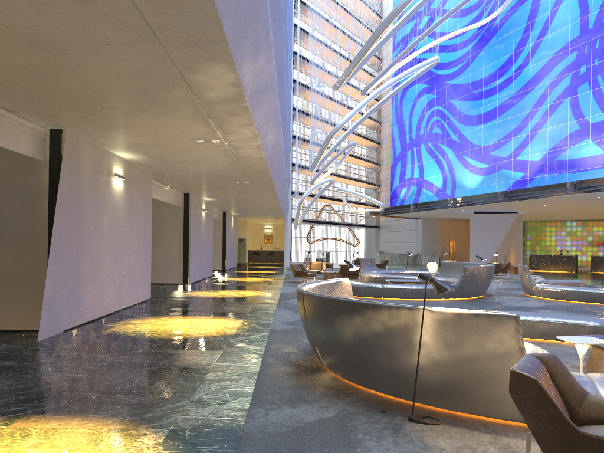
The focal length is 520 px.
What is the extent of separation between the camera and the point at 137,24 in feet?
15.2

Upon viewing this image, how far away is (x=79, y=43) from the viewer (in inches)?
200

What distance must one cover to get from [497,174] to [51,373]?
30.9m

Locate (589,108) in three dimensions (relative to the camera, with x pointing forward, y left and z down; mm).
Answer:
(25913, -14253, -6718)

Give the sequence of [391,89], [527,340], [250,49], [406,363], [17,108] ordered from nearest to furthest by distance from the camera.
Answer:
[406,363]
[250,49]
[17,108]
[527,340]
[391,89]

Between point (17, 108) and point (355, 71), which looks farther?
point (355, 71)

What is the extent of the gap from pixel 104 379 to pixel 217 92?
146 inches

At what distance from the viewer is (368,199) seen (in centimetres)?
4250

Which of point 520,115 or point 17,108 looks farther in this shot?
point 520,115

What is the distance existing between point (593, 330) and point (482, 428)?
4.68m

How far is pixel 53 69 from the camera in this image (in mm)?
5866

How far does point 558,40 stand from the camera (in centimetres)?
2788

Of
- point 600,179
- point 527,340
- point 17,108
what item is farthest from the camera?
point 600,179

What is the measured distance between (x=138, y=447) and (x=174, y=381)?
1886mm

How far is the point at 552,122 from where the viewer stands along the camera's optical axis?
92.5 feet

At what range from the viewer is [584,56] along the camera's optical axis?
26263mm

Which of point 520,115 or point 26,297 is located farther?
point 520,115

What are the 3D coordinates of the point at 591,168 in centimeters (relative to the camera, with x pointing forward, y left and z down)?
(2577, -1426, -374)

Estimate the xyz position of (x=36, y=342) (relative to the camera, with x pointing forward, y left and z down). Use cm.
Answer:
(792, 403, 149)

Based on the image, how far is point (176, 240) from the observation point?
19.7m

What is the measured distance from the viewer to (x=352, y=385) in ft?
18.6

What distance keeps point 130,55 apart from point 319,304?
3.26 meters

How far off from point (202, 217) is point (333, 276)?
20.1 ft
